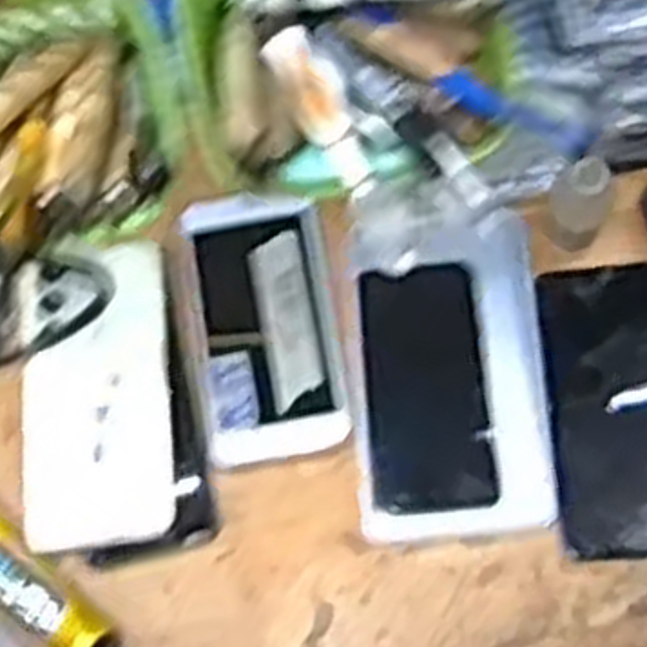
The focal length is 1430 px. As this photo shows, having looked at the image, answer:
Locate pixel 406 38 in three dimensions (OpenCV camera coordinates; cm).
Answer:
(2.8, -9.7, 48.4)

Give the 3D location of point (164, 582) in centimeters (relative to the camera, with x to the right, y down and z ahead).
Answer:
(-8.2, 13.5, 76.2)

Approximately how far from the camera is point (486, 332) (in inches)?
31.39

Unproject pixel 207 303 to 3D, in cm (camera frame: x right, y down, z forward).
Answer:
(-6.4, -1.1, 80.2)

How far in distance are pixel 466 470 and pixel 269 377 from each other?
0.119 m

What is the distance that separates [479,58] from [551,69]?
0.746 feet

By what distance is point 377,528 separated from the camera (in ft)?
2.509

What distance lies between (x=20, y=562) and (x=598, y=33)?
40.2 cm

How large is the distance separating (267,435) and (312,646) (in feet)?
0.369

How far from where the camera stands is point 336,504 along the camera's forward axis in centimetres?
77.1

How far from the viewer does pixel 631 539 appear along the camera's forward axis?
0.742 meters

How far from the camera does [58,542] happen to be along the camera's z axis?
766 millimetres

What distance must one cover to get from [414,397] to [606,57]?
21.8cm

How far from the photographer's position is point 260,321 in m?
0.800

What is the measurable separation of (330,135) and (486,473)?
0.347 m

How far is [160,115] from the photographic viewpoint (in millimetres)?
469

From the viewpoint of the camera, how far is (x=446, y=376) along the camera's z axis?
0.795 meters

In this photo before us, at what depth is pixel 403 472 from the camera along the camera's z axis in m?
0.781
